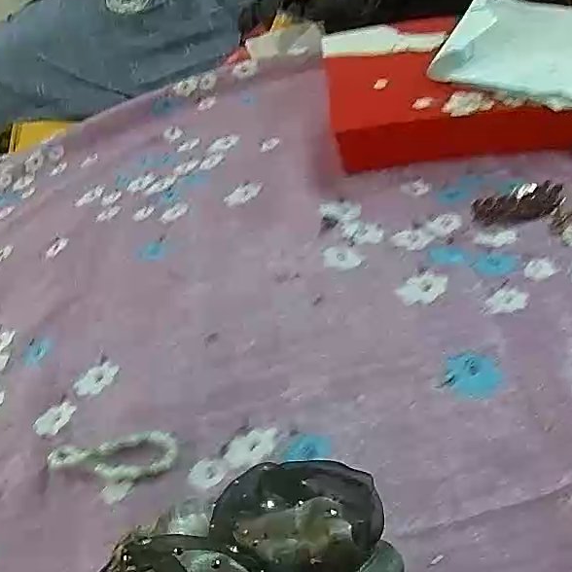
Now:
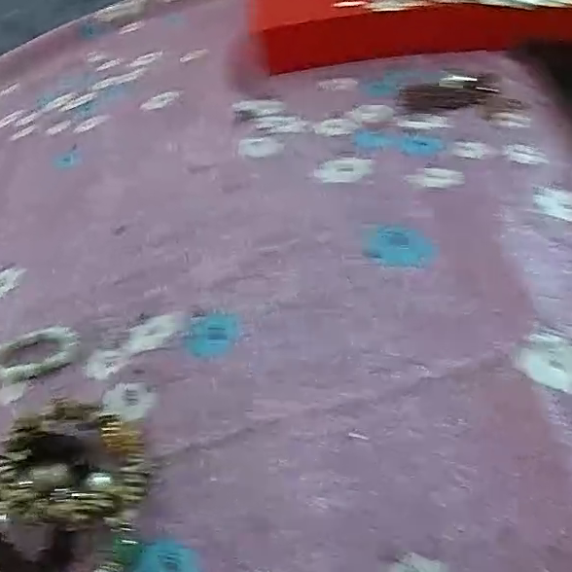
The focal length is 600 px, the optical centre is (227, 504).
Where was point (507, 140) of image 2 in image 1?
[571, 258]
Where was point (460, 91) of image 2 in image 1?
[528, 204]
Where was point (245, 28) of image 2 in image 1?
[323, 123]
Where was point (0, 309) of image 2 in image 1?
[98, 405]
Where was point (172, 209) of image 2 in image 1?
[263, 319]
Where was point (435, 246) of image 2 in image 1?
[506, 375]
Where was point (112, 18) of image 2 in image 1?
[188, 93]
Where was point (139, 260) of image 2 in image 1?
[234, 370]
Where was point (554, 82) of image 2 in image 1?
out of view
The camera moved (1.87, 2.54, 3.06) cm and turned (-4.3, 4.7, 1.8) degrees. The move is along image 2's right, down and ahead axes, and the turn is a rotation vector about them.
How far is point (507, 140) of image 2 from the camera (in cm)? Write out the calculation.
In image 1: (571, 258)
Lens distortion: too large to triangulate
Depth by eye ≈ 23.7 cm
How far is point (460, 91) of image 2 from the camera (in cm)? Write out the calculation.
In image 1: (528, 204)
Lens distortion: too large to triangulate
Depth by eye ≈ 25.6 cm
